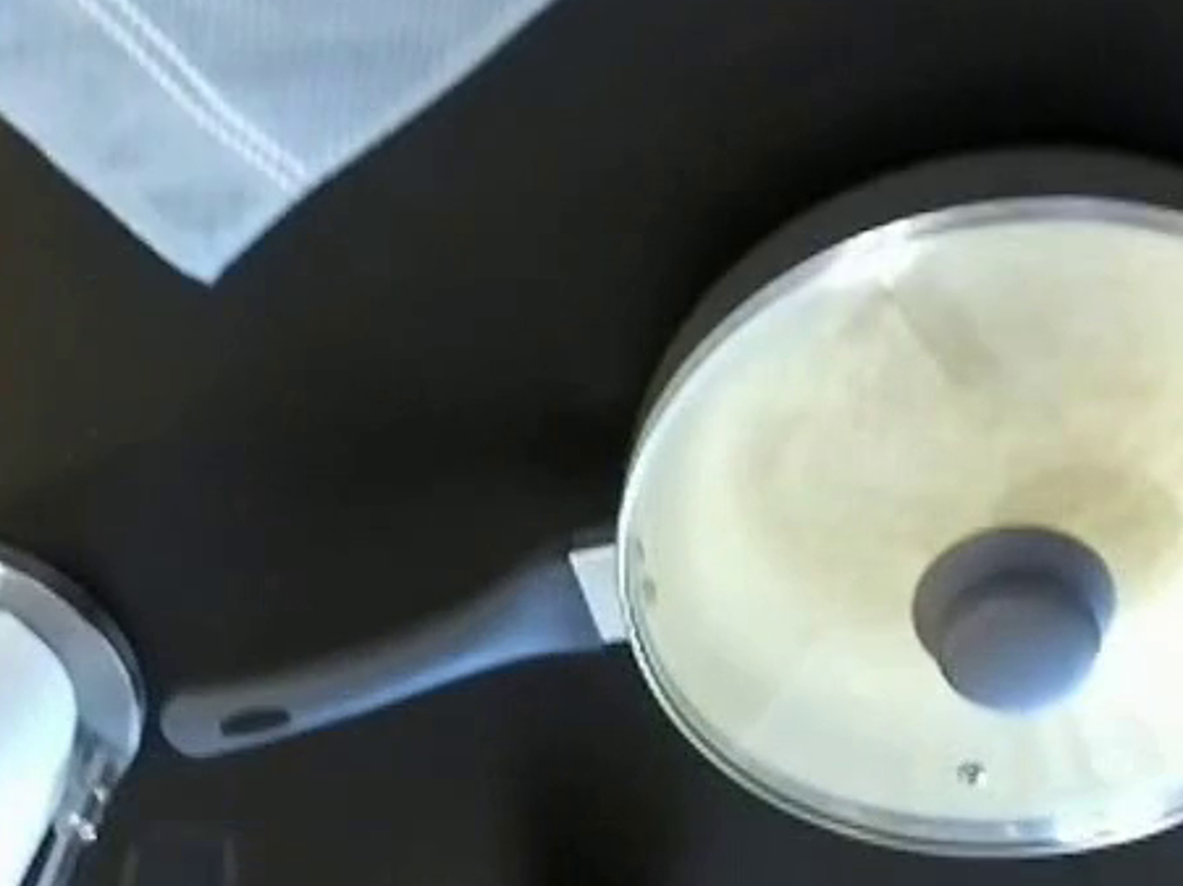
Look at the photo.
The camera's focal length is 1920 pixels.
Query: the rounded grey knob near 1013,593 how wide
I need it in cm.
Result: 5.9 centimeters
